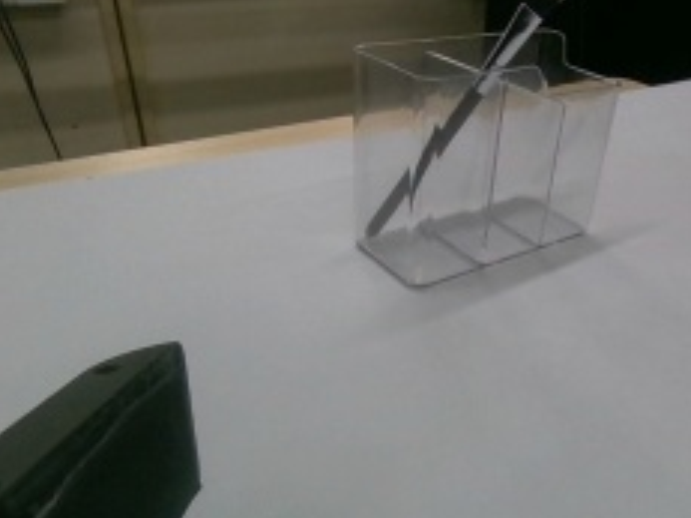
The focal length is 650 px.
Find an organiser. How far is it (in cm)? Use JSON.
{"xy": [474, 169], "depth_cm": 29.5}
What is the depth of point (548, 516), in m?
0.210
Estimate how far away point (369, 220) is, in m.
0.325
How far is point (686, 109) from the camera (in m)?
0.597
